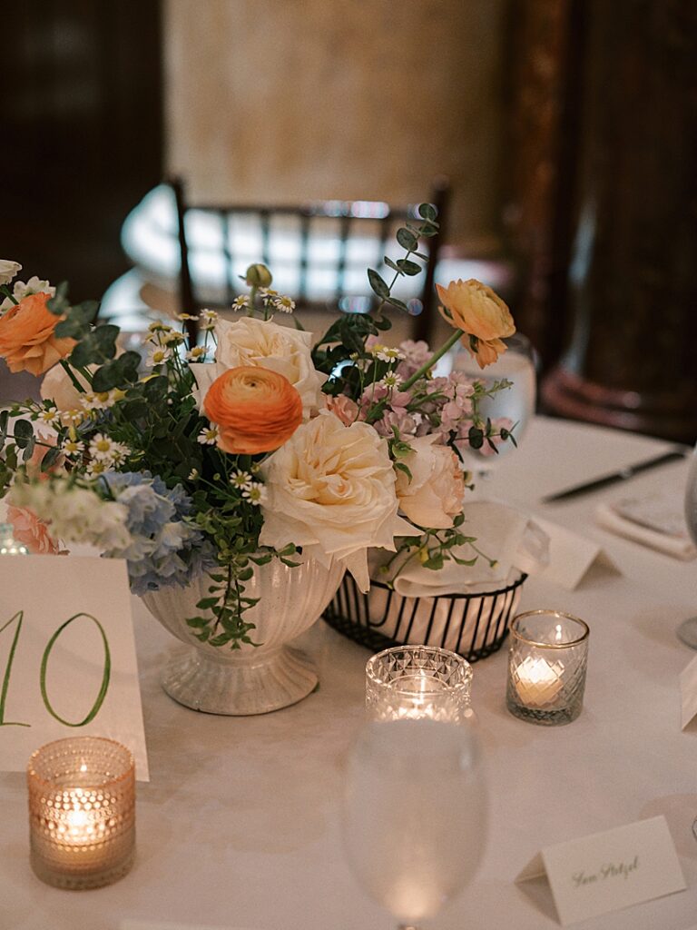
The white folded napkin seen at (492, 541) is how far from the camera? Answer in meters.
It's roughly 1.436 m from the lens.
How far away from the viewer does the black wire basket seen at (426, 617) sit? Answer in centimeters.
The depth is 140.3 cm.
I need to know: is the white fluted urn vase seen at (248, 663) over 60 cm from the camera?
Yes
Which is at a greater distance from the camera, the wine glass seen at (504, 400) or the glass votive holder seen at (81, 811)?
It's the wine glass.
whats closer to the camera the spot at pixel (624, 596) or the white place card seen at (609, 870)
The white place card seen at (609, 870) sits closer.
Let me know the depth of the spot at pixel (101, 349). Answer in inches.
Its depth is about 47.3 in.
